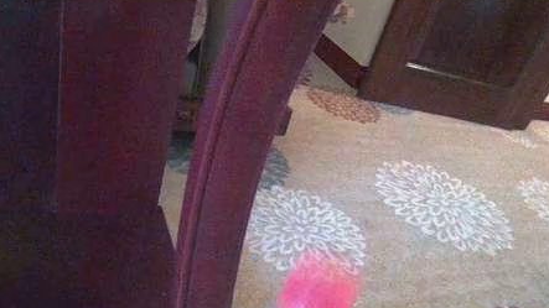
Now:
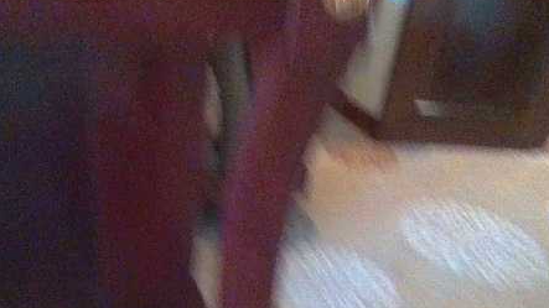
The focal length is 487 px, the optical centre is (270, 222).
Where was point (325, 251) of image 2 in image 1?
[295, 194]
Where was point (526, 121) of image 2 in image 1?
[510, 98]
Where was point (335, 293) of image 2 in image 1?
[303, 238]
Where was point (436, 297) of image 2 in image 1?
[404, 254]
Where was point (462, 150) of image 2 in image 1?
[444, 117]
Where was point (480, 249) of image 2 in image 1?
[451, 214]
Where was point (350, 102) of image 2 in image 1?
[338, 52]
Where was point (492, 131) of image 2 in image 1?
[476, 103]
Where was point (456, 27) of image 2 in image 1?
out of view
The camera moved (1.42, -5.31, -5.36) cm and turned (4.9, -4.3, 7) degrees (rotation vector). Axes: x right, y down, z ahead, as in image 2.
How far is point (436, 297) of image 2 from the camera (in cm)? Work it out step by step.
In image 1: (404, 254)
Lens distortion: small
Without the rotation = (404, 254) rotated by (-4.9, 4.3, -7) degrees = (451, 278)
Disparity in y = 278 - 297 = -19 px
Pixels from centre = 278 - 222 = 56 px
Depth = (focal length * move down - pixels from centre * move ahead) / disparity = (487 * (-5.31) - 56 * (-5.36)) / (-19) = (-2585.97 - (-300.16)) / (-19) = -2285.81 / (-19) = 120.3 cm
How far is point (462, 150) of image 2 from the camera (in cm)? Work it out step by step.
In image 1: (444, 117)
Lens distortion: small
Without the rotation = (444, 117) rotated by (-4.9, 4.3, -7) degrees = (471, 135)
Disparity in y = 135 - 150 = -15 px
Pixels from centre = 135 - 222 = -87 px
Depth = (focal length * move down - pixels from centre * move ahead) / disparity = (487 * (-5.31) - (-87) * (-5.36)) / (-15) = (-2585.97 - 466.32) / (-15) = -3052.29 / (-15) = 203.5 cm
